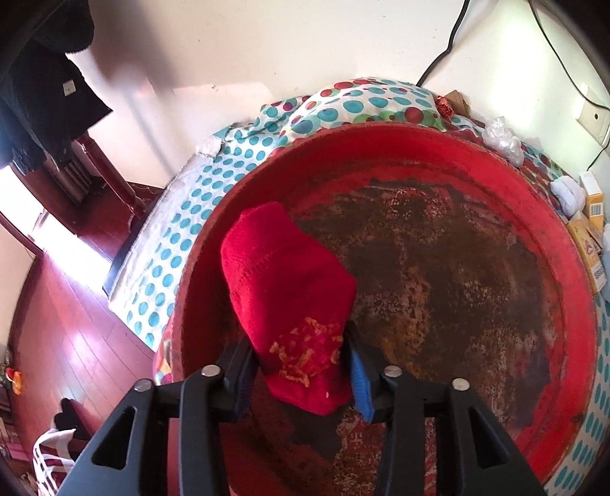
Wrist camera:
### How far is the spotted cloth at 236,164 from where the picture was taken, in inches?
18.0 in

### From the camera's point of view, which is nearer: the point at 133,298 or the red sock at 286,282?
The red sock at 286,282

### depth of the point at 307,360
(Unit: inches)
3.7 in

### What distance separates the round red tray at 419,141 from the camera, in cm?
17.9 cm

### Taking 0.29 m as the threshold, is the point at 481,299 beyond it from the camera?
No

